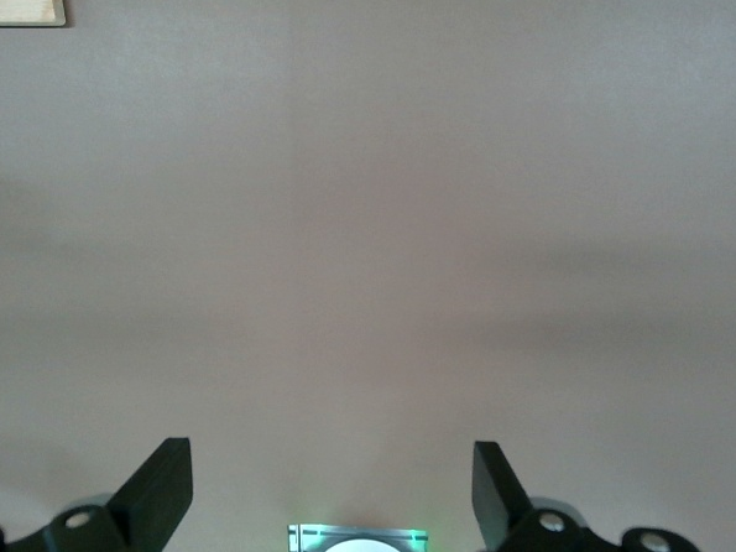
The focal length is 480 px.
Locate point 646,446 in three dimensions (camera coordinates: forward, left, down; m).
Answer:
(0.603, -0.355, 0.217)

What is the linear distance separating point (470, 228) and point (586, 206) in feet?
0.418

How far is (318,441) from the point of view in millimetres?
623

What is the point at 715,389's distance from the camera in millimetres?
576

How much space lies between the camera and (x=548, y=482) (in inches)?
24.62

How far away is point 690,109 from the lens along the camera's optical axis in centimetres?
48.6

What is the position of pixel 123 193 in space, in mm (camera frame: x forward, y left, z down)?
(538, 277, -93)

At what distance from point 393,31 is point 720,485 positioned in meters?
0.688

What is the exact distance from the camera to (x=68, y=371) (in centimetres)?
60.9

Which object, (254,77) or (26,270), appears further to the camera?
(26,270)

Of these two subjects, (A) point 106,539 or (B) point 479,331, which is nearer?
(A) point 106,539

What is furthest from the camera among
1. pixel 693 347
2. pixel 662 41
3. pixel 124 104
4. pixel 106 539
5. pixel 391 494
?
pixel 391 494

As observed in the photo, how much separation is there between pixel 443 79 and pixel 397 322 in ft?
0.890

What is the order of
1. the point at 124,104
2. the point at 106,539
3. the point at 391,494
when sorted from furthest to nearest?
the point at 391,494 > the point at 124,104 > the point at 106,539

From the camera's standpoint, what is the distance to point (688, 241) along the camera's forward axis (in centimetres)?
52.6

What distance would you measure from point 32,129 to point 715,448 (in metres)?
0.897

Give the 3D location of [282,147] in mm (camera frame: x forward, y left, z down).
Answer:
(516, 92, -138)

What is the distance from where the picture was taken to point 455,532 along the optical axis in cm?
65.7

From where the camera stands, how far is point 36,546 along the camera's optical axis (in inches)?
4.05

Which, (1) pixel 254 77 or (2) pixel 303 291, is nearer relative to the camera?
(1) pixel 254 77

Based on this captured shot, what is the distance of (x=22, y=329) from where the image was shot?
59.4 centimetres

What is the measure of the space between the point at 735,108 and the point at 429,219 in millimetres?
329

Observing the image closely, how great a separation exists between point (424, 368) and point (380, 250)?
15.7 cm
